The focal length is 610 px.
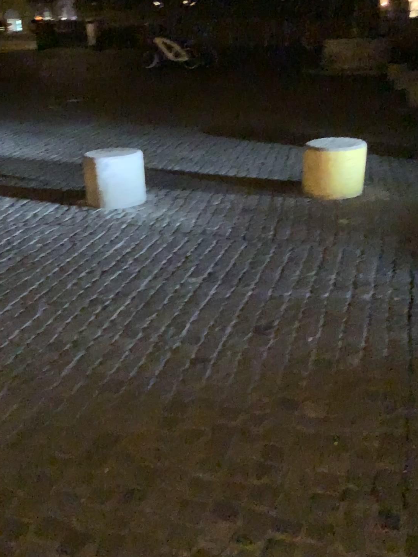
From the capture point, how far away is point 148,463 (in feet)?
6.89

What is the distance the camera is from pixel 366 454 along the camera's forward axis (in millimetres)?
2131

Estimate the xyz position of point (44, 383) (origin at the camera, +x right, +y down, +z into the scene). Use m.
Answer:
(-0.70, 0.44, 2.56)

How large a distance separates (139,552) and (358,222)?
135 inches

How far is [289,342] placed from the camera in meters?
2.86

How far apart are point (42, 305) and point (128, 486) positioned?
152 centimetres

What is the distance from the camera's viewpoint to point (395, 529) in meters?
1.82

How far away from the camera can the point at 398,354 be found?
275 cm

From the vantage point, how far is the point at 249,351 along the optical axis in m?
2.79

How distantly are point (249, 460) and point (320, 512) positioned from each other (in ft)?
1.03

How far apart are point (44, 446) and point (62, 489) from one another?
0.24 meters

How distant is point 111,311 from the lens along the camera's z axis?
3.19m

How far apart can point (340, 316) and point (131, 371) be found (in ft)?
3.68

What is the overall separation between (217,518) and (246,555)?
160 mm

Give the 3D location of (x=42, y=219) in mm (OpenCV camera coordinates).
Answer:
(-1338, -473, 4844)

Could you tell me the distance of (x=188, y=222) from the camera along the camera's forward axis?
186 inches

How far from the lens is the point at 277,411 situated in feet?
7.77

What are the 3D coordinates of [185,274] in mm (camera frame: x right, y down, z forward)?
(-140, -26, 3669)
